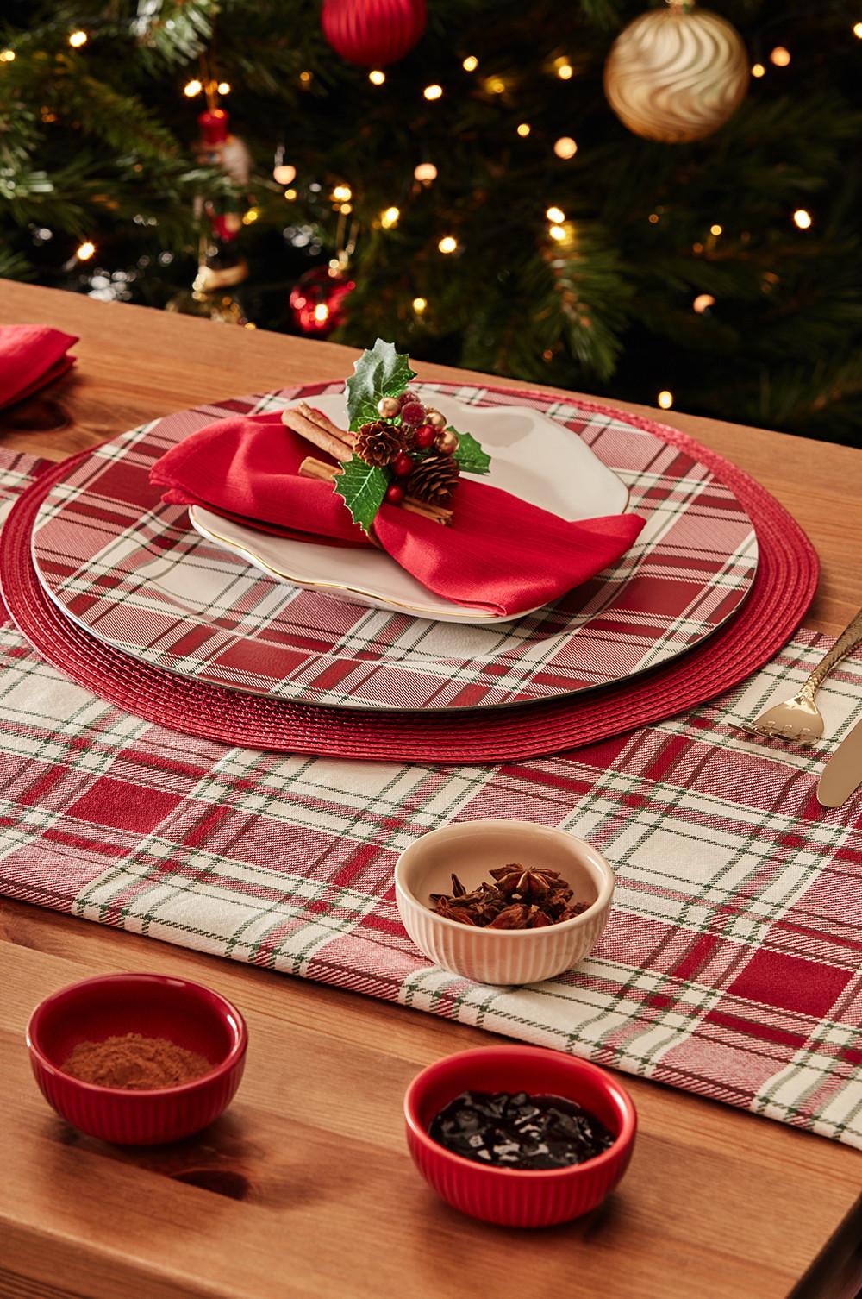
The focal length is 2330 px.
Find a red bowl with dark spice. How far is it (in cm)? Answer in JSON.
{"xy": [518, 1183], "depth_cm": 76.1}
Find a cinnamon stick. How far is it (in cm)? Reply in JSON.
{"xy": [407, 505], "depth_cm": 111.1}
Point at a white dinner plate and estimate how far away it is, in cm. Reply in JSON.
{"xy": [512, 469], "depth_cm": 119.2}
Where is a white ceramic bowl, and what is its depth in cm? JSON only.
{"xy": [477, 865], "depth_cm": 89.6}
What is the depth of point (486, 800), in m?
0.958
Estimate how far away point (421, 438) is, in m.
1.104
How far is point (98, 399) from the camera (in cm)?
130.6
